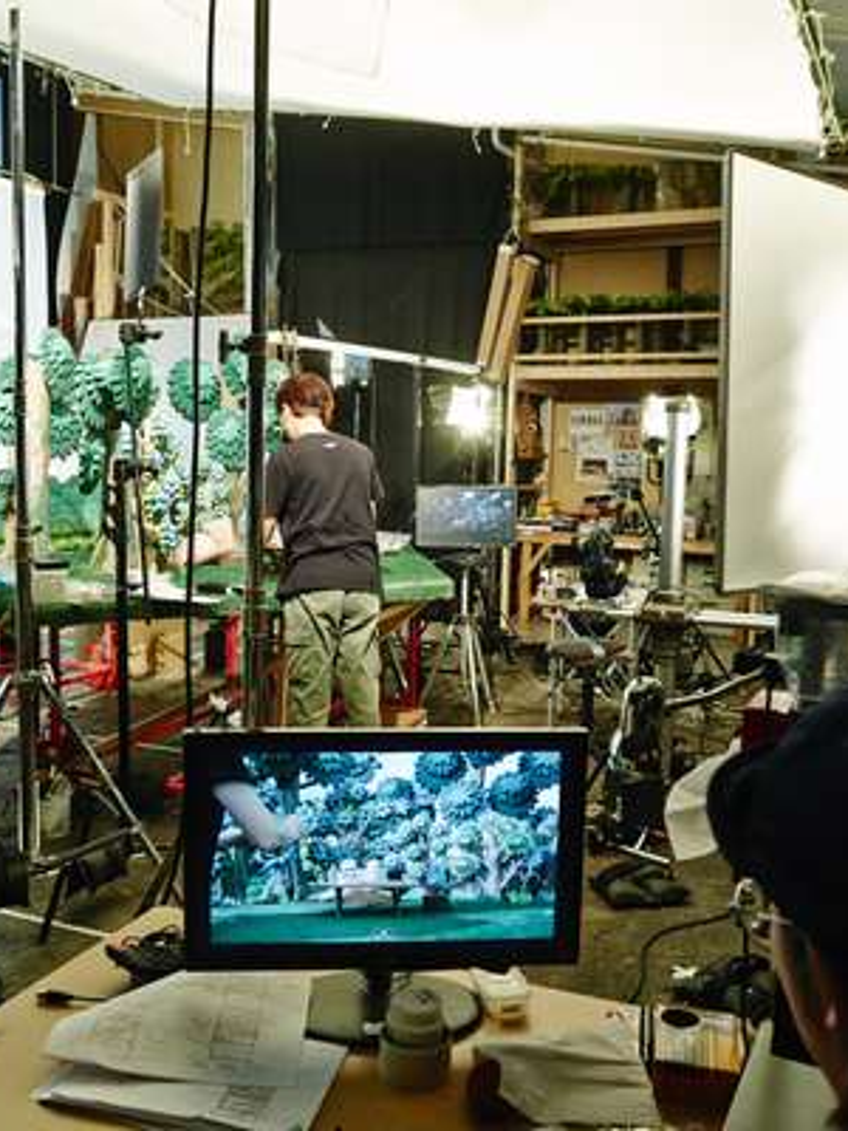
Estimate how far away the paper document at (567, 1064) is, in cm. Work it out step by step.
Edges: (476, 1058), (642, 1060)
Physical size: about 18.6 cm
Apparent size = sqrt((642 - 476)^2 + (1060 - 1058)^2) = 166 px
Focal length: about 1100 px
Distance from the camera = focal length * physical size / apparent size = 1100 * 18.6 / 166 = 123.3 cm
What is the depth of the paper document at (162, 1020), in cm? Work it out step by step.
Edges: (46, 1040), (307, 1040)
Physical size: about 31.3 cm
Apparent size = 307 - 46 = 261 px
Distance from the camera = focal length * physical size / apparent size = 1100 * 31.3 / 261 = 131.9 cm
